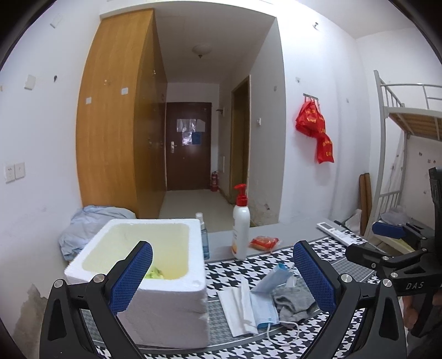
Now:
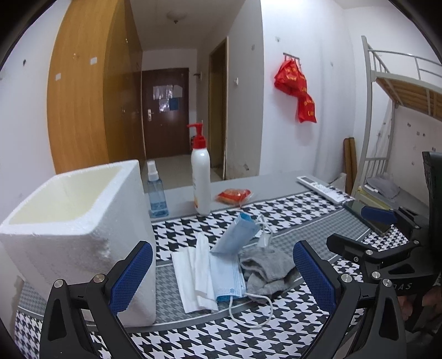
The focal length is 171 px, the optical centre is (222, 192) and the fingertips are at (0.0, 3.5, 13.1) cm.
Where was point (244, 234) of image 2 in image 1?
[280, 279]
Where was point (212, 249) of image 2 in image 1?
[252, 289]
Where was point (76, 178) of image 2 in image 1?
[139, 227]
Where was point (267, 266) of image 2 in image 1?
[295, 301]
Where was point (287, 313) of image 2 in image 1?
[308, 334]
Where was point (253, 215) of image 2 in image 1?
[281, 260]
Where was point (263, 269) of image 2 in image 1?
[292, 303]
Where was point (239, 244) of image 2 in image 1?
[274, 286]
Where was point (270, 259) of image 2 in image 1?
[297, 296]
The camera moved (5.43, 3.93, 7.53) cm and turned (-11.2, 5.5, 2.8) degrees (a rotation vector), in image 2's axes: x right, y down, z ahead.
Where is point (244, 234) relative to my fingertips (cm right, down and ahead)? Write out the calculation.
Same point in image 1: (280, 279)
Lens distortion: too large to triangulate
Depth by eye ≈ 23.4 cm
Right of the camera ≈ 3.2 cm
Down from the camera ≈ 5.9 cm
From the fingertips = (right, down, depth) − fingertips = (3.2, 5.9, 23.4) − (0.0, 3.5, 13.1) = (3.2, 2.4, 10.3) cm
Between the fingers? no
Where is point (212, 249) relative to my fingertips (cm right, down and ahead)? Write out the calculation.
Same point in image 1: (252, 289)
Lens distortion: too large to triangulate
Depth by eye ≈ 26.0 cm
Right of the camera ≈ -1.6 cm
Down from the camera ≈ 9.2 cm
From the fingertips = (right, down, depth) − fingertips = (-1.6, 9.2, 26.0) − (0.0, 3.5, 13.1) = (-1.6, 5.7, 12.9) cm
Between the fingers? no
